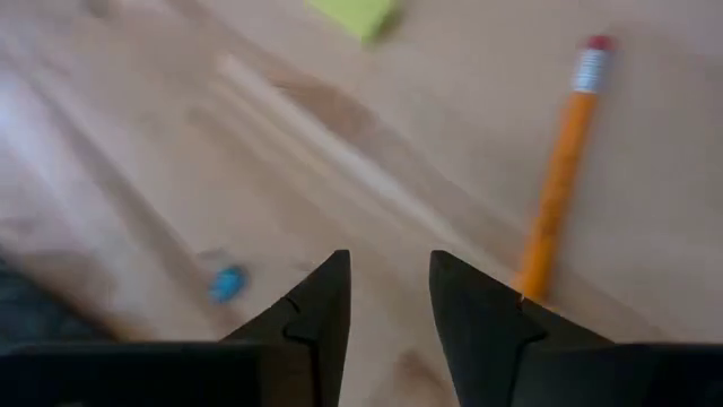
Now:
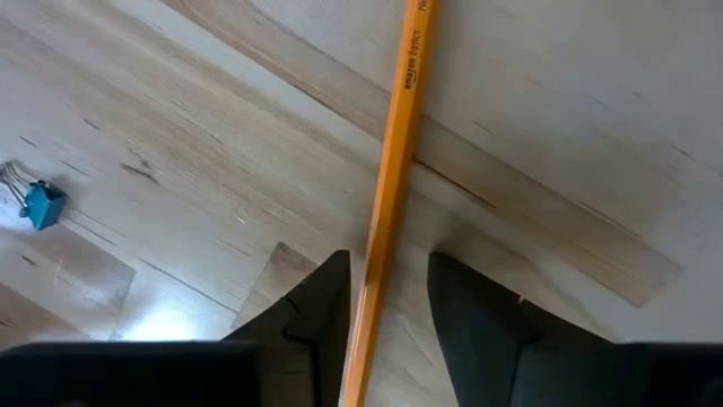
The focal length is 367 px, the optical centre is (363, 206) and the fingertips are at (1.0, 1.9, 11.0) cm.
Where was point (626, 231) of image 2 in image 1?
out of view
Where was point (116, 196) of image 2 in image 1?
[285, 284]
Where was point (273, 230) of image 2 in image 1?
[406, 335]
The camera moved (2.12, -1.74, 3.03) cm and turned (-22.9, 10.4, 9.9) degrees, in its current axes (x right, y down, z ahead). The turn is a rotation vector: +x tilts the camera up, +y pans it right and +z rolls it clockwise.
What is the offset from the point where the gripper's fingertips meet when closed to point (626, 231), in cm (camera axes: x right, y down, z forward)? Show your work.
In image 1: out of view, so can't triangulate
Depth ≈ 9.6 cm
Right of the camera = (x − centre x) × depth ÷ focal length = (626 − 363) × 9.6 ÷ 367 = 6.9 cm
Down from the camera = (y − centre y) × depth ÷ focal length = (231 − 206) × 9.6 ÷ 367 = 0.7 cm
From the fingertips = (right, down, depth) − fingertips = (6.9, 0.7, 9.6) − (1.0, 1.9, 11.0) = (5.9, -1.2, -1.4) cm
Would the fingertips close on that exact spot? no
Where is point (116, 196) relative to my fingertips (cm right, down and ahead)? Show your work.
In image 1: (285, 284)
Lens distortion: small
Without the rotation = (285, 284) rotated by (22.9, -10.4, -9.9) degrees = (215, 155)
Disparity in x = 215 − 116 = 99 px
Pixels from centre = 215 − 363 = -148 px
Depth = (focal length × move right − pixels from centre × move ahead) ÷ disparity = (367 × 2.12 − (-148) × 3.03) ÷ 99 = (778.04 − (-448.44)) ÷ 99 = 1226.48 ÷ 99 = 12.4 cm
Right of the camera = (x − centre x) × depth ÷ focal length = (116 − 363) × 12.4 ÷ 367 = -8.3 cm
Down from the camera = (y − centre y) × depth ÷ focal length = (196 − 206) × 12.4 ÷ 367 = -0.3 cm
From the fingertips = (right, down, depth) − fingertips = (-8.3, -0.3, 12.4) − (1.0, 1.9, 11.0) = (-9.3, -2.2, 1.4) cm
Would the fingertips close on that exact spot? no
